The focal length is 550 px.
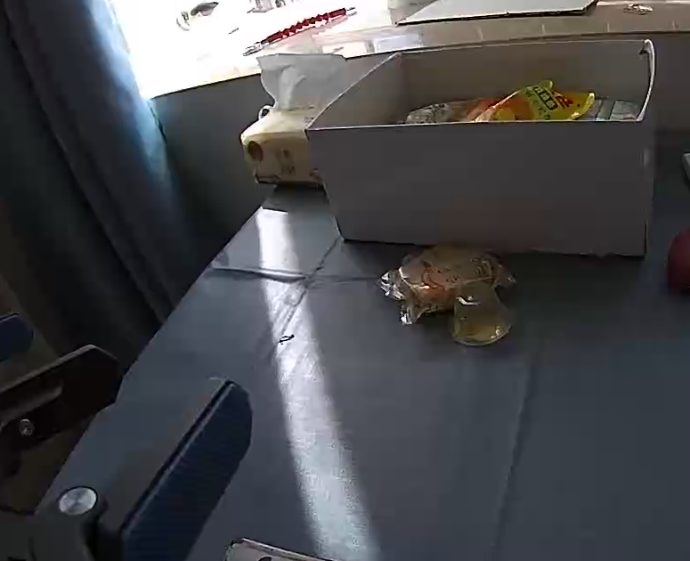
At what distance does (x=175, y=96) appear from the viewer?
0.798 meters

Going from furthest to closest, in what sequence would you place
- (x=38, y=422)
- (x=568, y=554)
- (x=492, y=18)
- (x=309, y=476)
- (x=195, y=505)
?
(x=492, y=18), (x=309, y=476), (x=568, y=554), (x=38, y=422), (x=195, y=505)

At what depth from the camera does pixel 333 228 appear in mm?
564

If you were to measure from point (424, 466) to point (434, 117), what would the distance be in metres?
0.373

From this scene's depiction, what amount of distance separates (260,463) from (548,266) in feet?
0.878

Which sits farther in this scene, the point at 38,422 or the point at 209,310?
the point at 209,310

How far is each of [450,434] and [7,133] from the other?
2.601ft

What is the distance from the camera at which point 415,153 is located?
1.398 ft

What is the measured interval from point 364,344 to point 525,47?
34.7 cm

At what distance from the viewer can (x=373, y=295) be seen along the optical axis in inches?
18.21

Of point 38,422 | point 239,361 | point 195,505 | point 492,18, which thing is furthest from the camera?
point 492,18

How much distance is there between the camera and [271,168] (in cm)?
66.1

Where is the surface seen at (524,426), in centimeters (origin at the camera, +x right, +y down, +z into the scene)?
(10.7, 9.2, 31.7)

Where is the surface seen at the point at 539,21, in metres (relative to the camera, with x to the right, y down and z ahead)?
(0.223, -0.310, 0.572)

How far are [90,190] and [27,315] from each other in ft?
1.222

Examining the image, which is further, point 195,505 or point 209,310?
point 209,310

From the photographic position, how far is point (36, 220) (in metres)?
0.879

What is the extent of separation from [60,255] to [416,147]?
757 mm

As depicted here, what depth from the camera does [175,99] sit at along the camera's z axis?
801 mm

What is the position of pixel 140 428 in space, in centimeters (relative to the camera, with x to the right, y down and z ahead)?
(-17.4, 12.3, 42.4)

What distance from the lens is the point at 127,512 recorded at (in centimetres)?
8.0

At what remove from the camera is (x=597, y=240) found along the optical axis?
0.396m

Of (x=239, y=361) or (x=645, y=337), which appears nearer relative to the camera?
(x=645, y=337)
